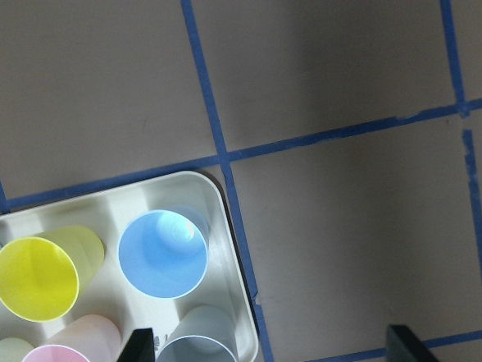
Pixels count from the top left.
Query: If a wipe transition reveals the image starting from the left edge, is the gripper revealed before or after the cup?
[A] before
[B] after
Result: B
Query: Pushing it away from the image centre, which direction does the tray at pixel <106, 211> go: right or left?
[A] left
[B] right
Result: A
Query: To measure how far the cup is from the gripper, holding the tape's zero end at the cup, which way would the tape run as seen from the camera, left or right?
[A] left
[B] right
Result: B
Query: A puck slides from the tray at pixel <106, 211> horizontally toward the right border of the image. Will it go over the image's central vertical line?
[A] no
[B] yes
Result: B
